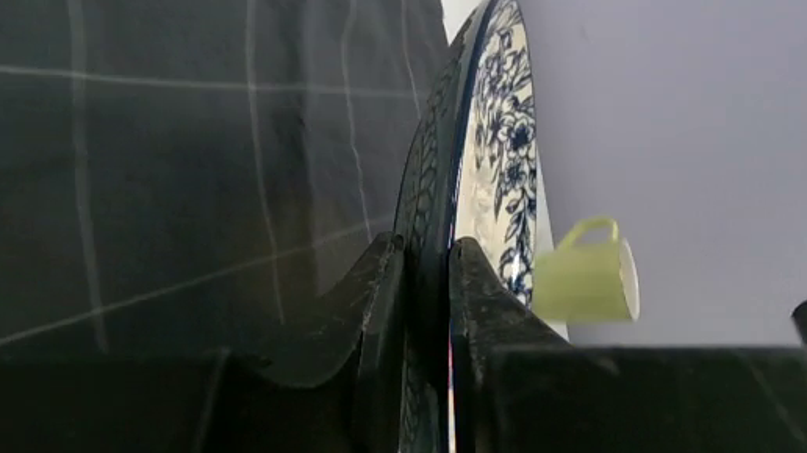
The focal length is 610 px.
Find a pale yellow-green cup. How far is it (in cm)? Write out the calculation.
Pixel: (584, 271)
Opposite edges: (582, 221), (587, 323)
Apparent span = sqrt((587 - 582)^2 + (323 - 221)^2) = 102 px
Actual span: about 11.1 cm
Depth = focal length * actual span / apparent span = 610 * 11.1 / 102 = 66.4 cm
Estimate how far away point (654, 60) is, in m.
0.793
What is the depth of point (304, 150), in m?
0.343
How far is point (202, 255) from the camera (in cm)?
26.8
